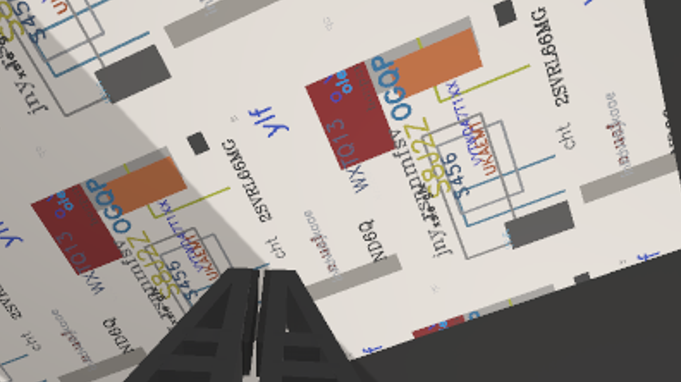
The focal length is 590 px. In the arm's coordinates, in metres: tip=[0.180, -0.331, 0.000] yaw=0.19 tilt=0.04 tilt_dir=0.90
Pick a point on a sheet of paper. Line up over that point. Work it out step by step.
Sheet of paper: at (153, 126)
Going straight down, the gripper lands at: (268, 183)
Offset right in the image ≈ -0.031 m
Offset up in the image ≈ 0.016 m
Image right, in the arm's axes = (cos(yaw), sin(yaw)) = (cos(0.19), sin(0.19)) = (0.982, 0.189)
Image up, in the arm's axes = (-sin(yaw), cos(yaw)) = (-0.189, 0.982)
Move = offset right · image right + offset up · image up = -0.031 · (0.982, 0.189) + 0.016 · (-0.189, 0.982) = (-0.033, 0.010) m
Target = tip + move = (0.180, -0.331) + (-0.033, 0.010) = (0.147, -0.321) m
Length of the move = √((-0.033)² + 0.010²) = 0.034 m
Already lined up (within 0.02 m)? 0.034 ≥ 0.02, so no
